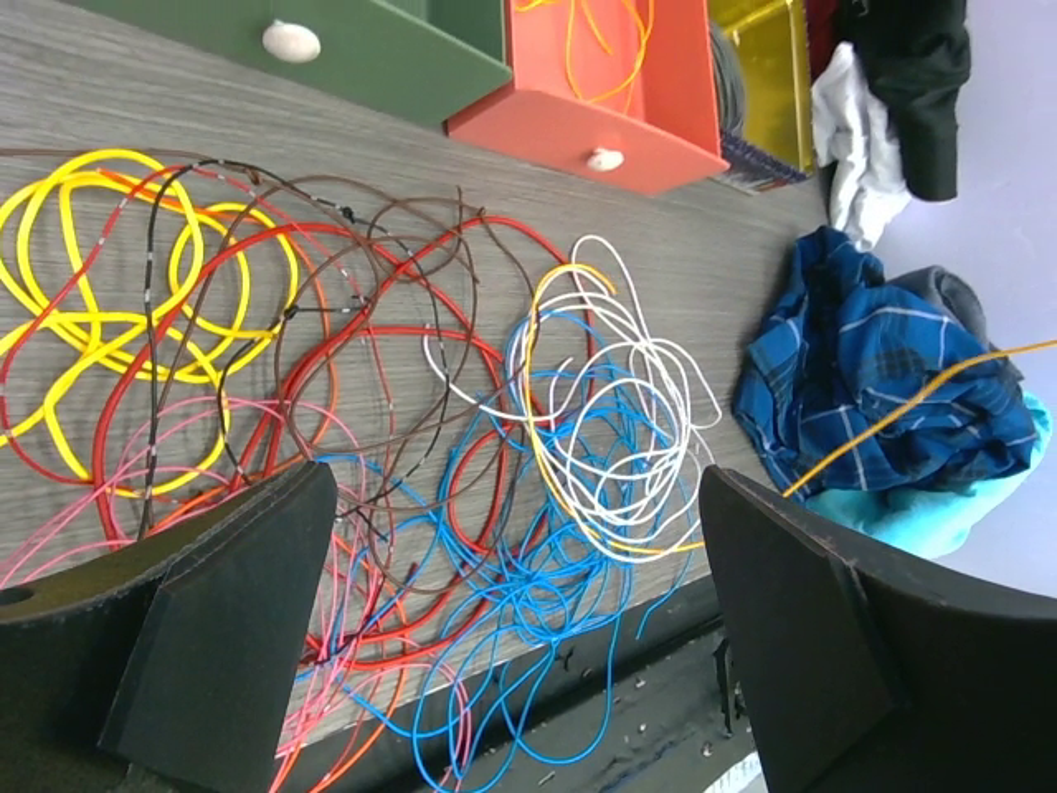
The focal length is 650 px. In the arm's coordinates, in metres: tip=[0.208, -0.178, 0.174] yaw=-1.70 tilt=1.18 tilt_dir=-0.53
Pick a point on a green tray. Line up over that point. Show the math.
Green tray: pixel (417, 61)
Going straight down, the gripper lands at: (251, 485)
Error right in the image ≈ 0.040 m
Error up in the image ≈ 0.182 m
Image right, in the arm's axes = (cos(yaw), sin(yaw)) = (cos(-1.70), sin(-1.70)) = (-0.129, -0.992)
Image up, in the arm's axes = (-sin(yaw), cos(yaw)) = (0.992, -0.129)
Move = error right × image right + error up × image up = 0.040 × (-0.129, -0.992) + 0.182 × (0.992, -0.129) = (0.175, -0.063) m
Goal = tip + move = (0.208, -0.178) + (0.175, -0.063) = (0.383, -0.241) m
Distance to move = √(0.175² + (-0.063)²) = 0.186 m
Lined up already (within 0.02 m)? 0.186 ≥ 0.02, so no
